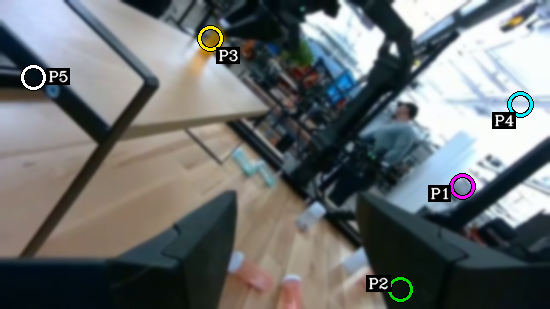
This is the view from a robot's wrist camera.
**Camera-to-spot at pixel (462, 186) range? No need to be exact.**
Around 404 centimetres.

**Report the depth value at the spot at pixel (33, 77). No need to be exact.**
Maybe 14 centimetres.

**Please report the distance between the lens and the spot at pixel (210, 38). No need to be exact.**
That's 45 centimetres.

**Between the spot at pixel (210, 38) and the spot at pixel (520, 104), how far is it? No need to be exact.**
Looks like 447 centimetres.

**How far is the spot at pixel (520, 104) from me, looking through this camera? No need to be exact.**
About 352 centimetres.

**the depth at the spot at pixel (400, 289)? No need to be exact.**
Somewhere near 8 centimetres.

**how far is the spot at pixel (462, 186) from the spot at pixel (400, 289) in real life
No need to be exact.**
480 centimetres or so.

